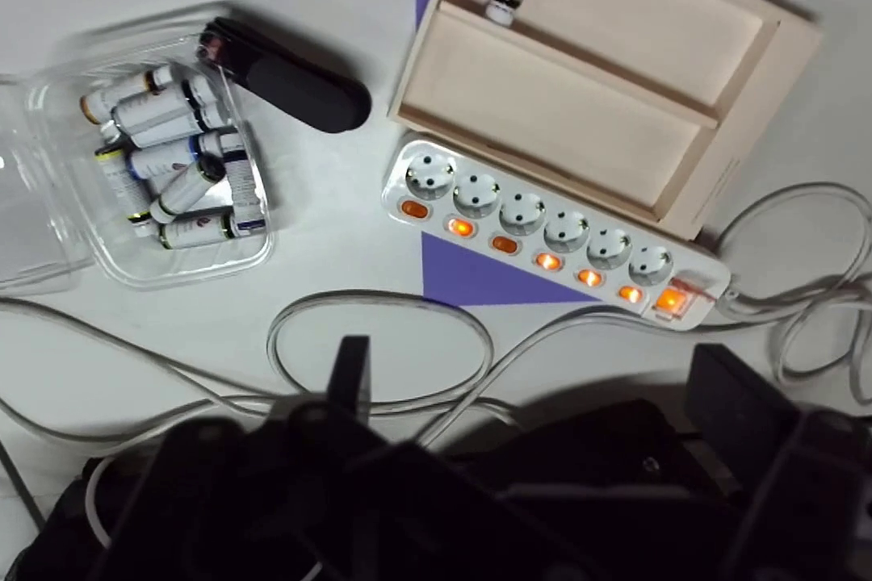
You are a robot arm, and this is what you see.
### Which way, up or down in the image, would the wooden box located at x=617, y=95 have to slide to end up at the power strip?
Down.

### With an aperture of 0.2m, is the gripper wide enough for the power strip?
Yes.

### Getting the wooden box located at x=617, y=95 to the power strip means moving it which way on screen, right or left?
Left.

